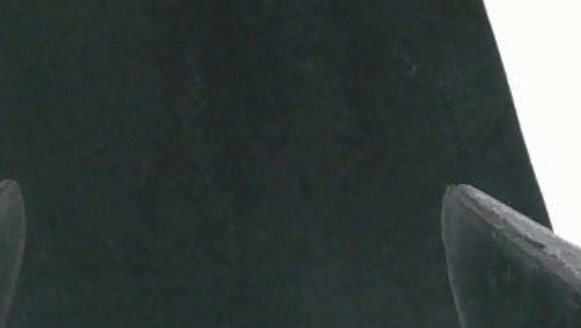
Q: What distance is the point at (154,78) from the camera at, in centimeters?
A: 26.9 cm.
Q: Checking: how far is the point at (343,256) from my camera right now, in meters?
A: 0.269 m.
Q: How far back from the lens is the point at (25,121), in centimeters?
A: 28.0 cm.
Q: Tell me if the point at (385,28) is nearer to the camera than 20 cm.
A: No.
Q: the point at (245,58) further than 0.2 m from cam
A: Yes.
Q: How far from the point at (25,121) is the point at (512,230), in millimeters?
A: 219 mm.
